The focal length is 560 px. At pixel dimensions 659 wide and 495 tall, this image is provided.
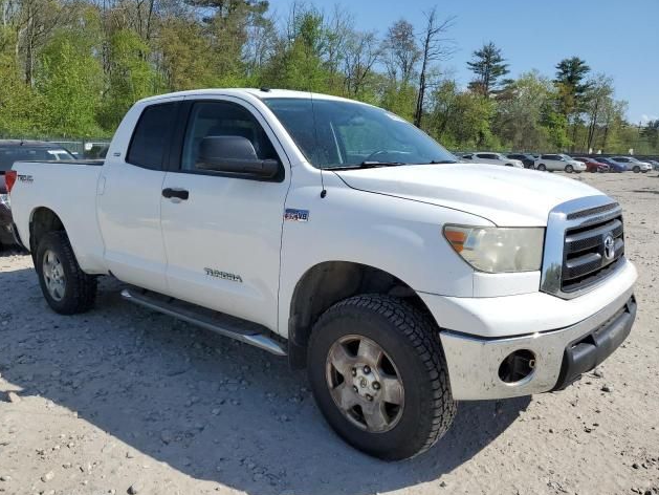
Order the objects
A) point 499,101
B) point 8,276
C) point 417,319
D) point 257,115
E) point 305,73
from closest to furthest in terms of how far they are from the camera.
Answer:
point 417,319 → point 257,115 → point 8,276 → point 305,73 → point 499,101

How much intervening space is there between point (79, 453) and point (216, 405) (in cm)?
85

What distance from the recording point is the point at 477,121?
63989 millimetres

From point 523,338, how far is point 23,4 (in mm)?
39603

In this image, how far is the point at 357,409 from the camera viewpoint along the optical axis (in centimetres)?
305

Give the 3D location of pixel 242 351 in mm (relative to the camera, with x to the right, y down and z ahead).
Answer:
(-692, 829, 4446)

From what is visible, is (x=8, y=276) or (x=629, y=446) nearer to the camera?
(x=629, y=446)

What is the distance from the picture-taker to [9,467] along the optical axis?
2.88 meters

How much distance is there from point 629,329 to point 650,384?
1.07 m

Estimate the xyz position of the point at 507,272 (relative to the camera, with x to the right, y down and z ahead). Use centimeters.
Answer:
(82, 11, 258)

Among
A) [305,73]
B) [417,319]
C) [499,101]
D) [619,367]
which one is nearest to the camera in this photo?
[417,319]

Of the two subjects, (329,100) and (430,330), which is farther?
(329,100)

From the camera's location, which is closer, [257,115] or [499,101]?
[257,115]

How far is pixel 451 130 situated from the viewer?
213 ft

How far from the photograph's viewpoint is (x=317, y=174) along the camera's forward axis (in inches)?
124

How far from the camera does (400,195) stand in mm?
2834

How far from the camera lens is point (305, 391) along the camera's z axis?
12.4 ft

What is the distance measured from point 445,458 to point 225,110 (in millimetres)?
2606

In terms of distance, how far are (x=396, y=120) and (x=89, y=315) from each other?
3.35 metres

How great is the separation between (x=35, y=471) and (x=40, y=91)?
114 feet

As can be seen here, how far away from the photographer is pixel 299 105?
12.4ft

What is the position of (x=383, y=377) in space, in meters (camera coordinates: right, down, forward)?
(0.28, 0.66, 2.84)

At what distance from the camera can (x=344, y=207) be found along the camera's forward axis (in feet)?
9.60
